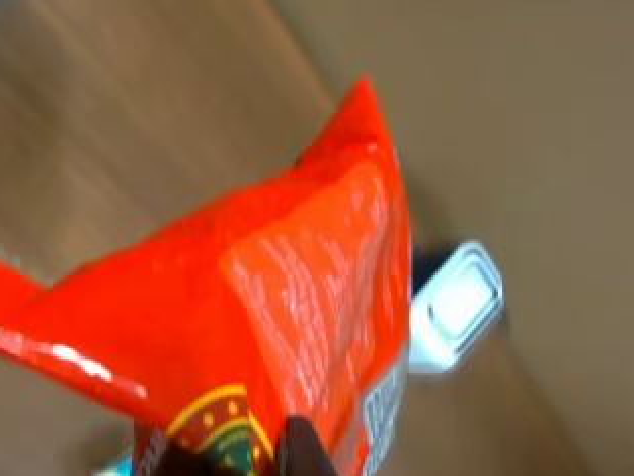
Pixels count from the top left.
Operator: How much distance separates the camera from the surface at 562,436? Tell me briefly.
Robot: Close to 95.8 cm.
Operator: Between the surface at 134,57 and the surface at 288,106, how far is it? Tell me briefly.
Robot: Looks like 16.8 cm.
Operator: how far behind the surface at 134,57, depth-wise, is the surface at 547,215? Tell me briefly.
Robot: Around 15.7 cm, I think.
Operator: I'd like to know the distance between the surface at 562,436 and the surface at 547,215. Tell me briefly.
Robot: Straight line: 42.3 cm.
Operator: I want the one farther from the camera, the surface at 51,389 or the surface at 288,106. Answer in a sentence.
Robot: I think the surface at 288,106.
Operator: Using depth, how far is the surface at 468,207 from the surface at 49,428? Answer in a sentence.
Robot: I'd say 47.6 cm.
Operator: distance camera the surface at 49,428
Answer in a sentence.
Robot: That's 46.1 cm.
